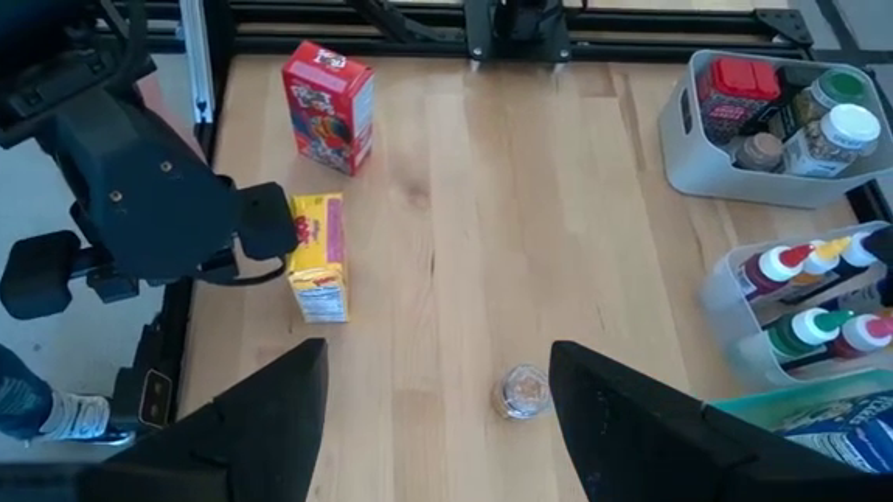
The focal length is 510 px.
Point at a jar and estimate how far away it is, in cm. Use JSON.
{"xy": [825, 146], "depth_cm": 48.2}
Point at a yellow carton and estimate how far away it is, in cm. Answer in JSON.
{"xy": [317, 272], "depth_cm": 37.4}
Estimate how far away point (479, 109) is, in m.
0.598
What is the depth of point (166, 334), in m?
0.462
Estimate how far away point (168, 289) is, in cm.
48.7
